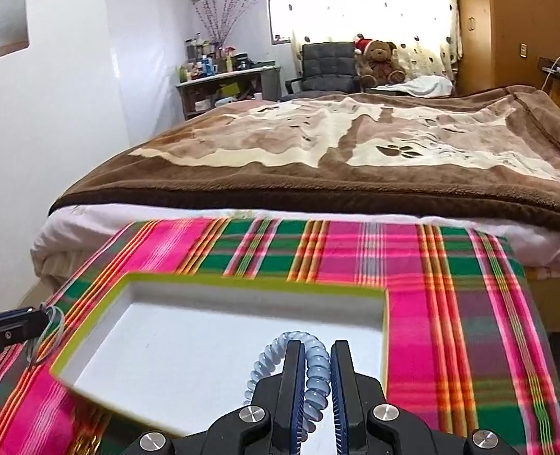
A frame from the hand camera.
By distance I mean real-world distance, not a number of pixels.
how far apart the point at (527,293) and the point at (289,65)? It's about 2642 millimeters.
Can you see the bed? yes
